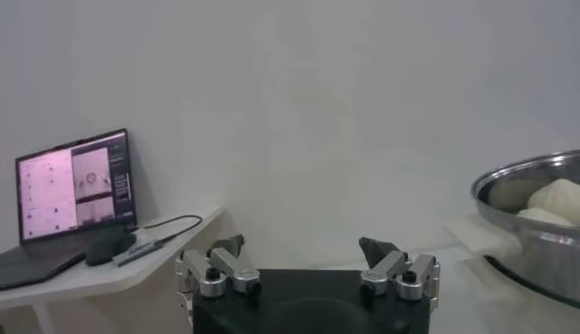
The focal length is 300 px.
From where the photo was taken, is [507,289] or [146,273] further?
[146,273]

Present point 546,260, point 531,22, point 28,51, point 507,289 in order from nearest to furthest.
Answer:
point 546,260, point 507,289, point 531,22, point 28,51

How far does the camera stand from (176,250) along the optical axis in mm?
541

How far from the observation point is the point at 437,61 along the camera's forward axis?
2.083 feet

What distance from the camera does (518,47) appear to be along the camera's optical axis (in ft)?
1.971

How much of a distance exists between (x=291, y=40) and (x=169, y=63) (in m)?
0.322

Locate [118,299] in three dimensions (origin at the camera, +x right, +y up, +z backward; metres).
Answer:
(-0.517, -0.392, -0.882)

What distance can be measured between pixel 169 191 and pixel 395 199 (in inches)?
22.84

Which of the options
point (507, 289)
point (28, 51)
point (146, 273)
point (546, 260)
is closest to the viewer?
point (546, 260)

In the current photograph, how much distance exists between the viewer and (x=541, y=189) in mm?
411

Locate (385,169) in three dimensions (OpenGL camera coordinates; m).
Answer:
(0.216, -0.002, -0.683)

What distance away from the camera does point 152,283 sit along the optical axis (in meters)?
0.848

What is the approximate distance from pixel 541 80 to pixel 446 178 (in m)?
0.265

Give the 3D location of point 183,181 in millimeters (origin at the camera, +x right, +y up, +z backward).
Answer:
(-285, -36, -788)

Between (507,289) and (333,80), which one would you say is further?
(333,80)

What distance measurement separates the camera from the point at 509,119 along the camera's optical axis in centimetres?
62.0

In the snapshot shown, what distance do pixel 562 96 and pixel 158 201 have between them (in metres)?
0.962

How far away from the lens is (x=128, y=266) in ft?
1.586

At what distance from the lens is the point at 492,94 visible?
62.1 cm

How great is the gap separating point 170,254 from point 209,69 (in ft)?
1.481

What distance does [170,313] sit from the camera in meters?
0.850

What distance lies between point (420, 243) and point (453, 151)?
0.222 meters

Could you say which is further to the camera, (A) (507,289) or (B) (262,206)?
(B) (262,206)
